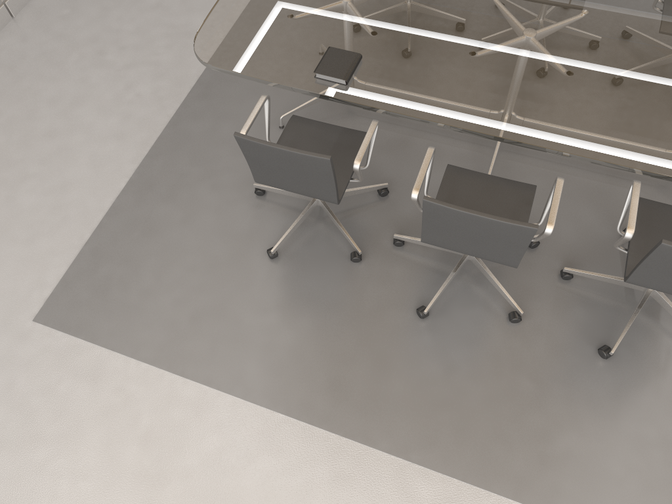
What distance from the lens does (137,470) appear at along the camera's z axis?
2.48 meters

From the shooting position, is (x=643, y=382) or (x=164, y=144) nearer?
(x=643, y=382)

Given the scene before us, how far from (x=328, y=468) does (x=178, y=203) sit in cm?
162

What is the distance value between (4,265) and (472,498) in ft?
8.42

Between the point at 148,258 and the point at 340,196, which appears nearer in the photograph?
the point at 340,196

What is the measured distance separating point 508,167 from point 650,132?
0.91 metres

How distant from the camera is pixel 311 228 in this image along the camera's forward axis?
3.06m

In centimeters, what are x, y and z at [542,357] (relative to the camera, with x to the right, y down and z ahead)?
(93, 48, 263)

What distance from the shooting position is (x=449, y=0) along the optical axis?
2.84 m

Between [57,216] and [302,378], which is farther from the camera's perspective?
[57,216]

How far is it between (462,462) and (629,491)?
659 millimetres

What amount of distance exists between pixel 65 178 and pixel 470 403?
2521 mm

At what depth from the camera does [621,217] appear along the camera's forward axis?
244cm

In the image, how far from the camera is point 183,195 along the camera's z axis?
3215mm

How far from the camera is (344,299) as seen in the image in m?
2.84

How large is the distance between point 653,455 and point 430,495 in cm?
94

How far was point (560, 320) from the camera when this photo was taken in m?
2.72

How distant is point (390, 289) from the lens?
285 cm

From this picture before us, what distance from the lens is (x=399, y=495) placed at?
2.37 metres

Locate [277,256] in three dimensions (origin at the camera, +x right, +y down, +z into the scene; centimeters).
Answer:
(-30, 2, 296)

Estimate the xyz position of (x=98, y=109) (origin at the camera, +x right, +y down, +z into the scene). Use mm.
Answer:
(-1473, -884, 3604)

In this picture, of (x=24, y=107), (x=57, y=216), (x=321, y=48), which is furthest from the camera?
(x=24, y=107)

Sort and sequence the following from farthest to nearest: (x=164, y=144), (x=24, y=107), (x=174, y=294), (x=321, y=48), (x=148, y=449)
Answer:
(x=24, y=107)
(x=164, y=144)
(x=174, y=294)
(x=321, y=48)
(x=148, y=449)
